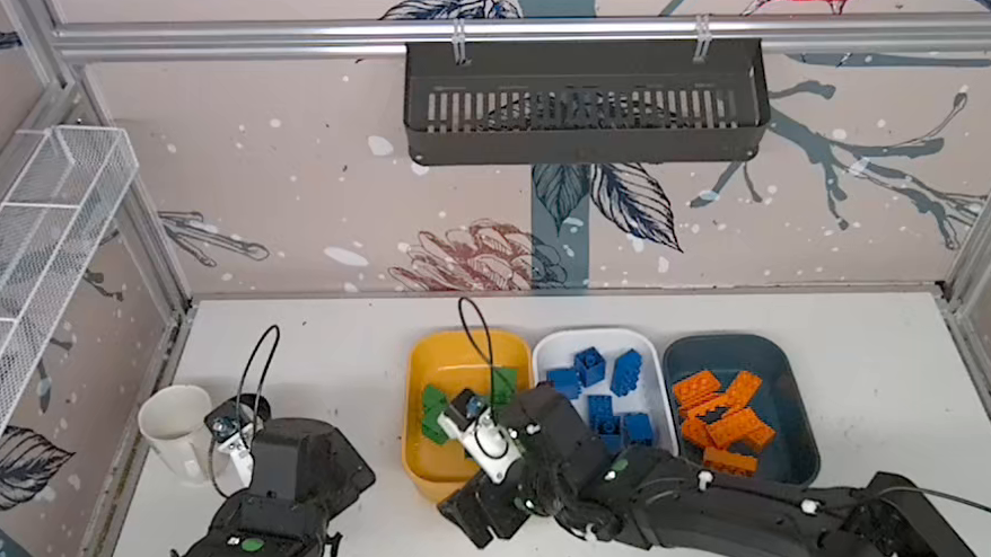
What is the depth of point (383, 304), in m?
1.247
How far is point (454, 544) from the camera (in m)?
0.971
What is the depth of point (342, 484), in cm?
77.9
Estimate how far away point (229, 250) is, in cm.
121.7
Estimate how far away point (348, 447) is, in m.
0.793
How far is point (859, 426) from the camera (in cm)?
107.8
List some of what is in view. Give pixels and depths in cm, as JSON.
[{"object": "white wire mesh tray", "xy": [47, 206], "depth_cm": 89.4}]
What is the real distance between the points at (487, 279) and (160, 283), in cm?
48.4
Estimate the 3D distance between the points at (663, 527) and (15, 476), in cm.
71.7
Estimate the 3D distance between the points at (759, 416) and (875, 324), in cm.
29.1
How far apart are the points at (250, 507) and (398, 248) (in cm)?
63.6
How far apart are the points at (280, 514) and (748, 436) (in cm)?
61.3
